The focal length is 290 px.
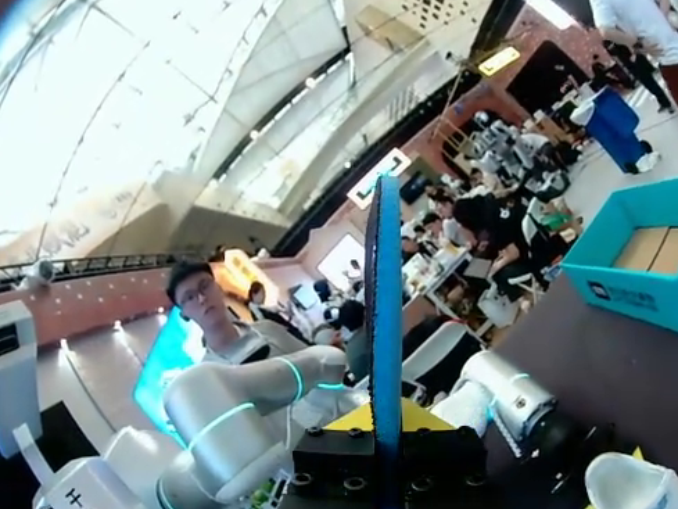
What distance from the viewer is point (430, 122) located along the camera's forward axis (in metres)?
6.943

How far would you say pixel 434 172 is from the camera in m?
6.971

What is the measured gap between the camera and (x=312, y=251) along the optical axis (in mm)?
7789

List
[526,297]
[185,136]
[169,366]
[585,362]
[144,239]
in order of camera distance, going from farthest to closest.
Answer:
[144,239], [185,136], [526,297], [169,366], [585,362]

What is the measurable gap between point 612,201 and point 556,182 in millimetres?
3705

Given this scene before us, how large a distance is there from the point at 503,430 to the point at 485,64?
6617 mm

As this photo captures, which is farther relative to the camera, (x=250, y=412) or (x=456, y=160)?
(x=456, y=160)

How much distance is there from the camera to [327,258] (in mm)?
7596

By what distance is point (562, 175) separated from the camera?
3280 mm

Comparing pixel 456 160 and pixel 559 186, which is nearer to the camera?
pixel 559 186

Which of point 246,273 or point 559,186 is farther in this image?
point 246,273

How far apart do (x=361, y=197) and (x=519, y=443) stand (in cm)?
741.5

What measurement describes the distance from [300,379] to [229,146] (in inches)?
222.85

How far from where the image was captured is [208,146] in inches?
189.40

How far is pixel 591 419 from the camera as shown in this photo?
11.68 inches

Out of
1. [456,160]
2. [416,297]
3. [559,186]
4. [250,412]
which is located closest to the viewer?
[250,412]

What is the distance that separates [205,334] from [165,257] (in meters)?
4.944

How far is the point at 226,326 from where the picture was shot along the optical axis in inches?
39.21

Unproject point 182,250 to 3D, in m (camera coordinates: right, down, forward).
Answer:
(-3.332, -0.185, 5.561)

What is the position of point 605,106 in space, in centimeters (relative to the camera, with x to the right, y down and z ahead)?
(236.6, -157.3, 162.5)

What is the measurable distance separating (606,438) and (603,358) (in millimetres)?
235

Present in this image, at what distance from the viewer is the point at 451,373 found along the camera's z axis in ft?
4.534

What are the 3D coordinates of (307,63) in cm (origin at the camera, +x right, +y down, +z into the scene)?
(-80.6, -382.9, 493.1)
